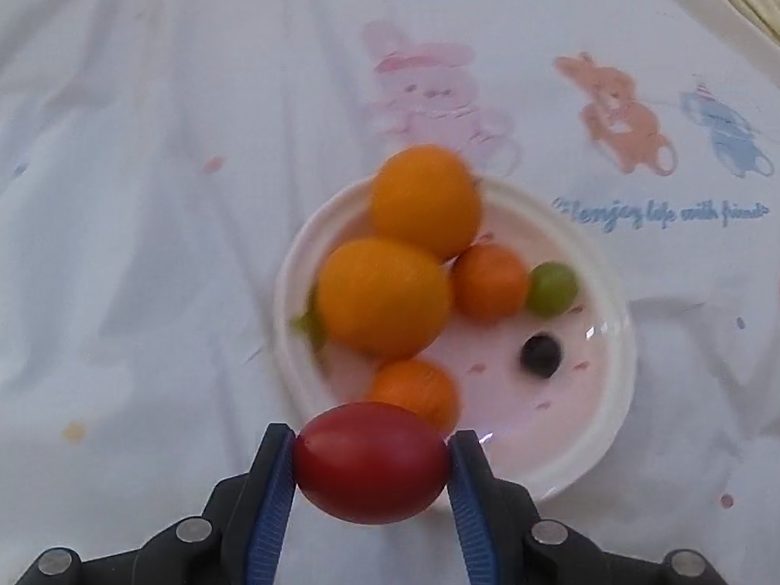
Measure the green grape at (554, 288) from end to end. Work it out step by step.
Physical size: about 3.3 cm
Edges: (549, 317), (559, 261)
Size in the image = sqrt((559 - 549)^2 + (317 - 261)^2) = 57 px
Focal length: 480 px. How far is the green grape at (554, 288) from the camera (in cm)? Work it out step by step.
Depth = focal length * physical size / size in the image = 480 * 3.3 / 57 = 27.8 cm
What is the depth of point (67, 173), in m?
0.24
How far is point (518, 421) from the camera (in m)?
0.24
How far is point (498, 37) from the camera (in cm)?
35.7
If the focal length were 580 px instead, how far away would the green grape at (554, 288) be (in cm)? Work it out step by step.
Depth = focal length * physical size / size in the image = 580 * 3.3 / 57 = 33.6 cm
